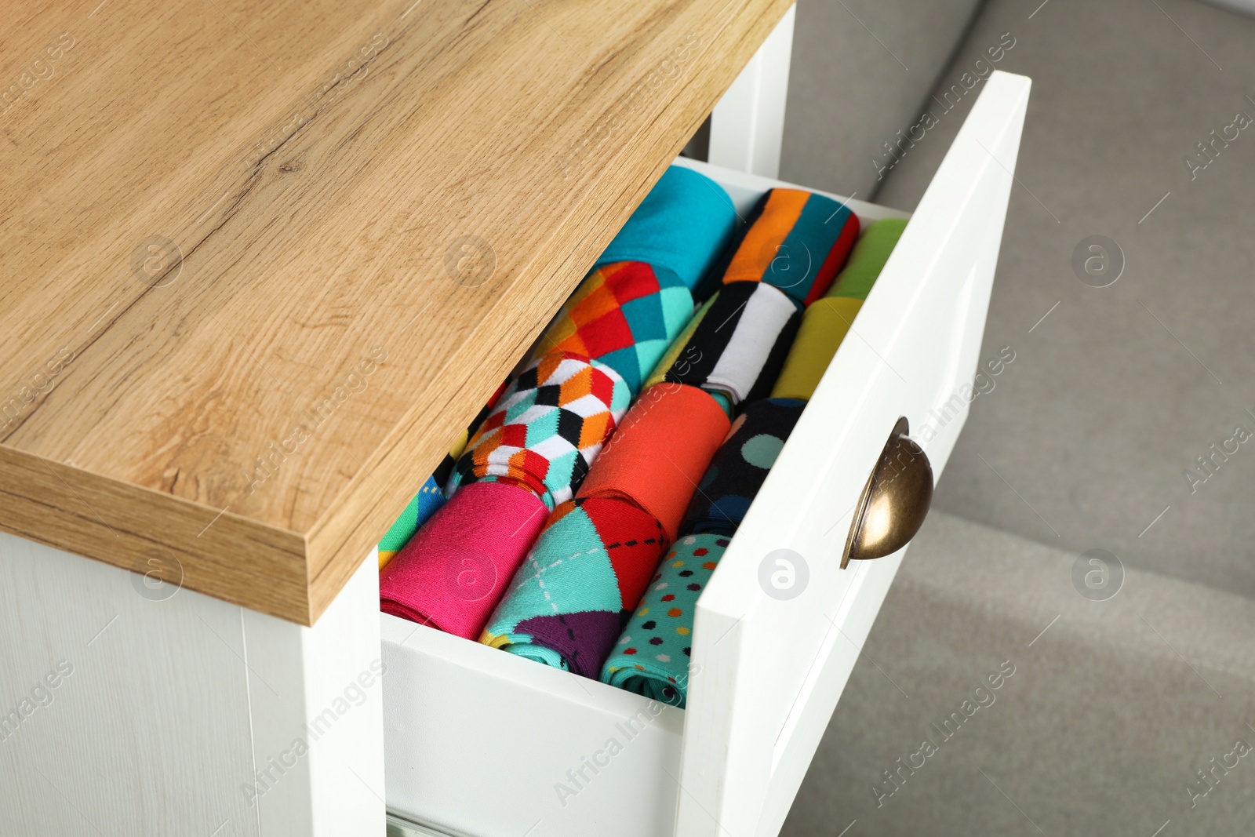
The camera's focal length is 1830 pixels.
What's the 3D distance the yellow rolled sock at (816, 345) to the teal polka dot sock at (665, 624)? 231 millimetres
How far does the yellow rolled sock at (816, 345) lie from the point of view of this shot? 1076 millimetres
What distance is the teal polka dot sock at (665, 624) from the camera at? 923 millimetres
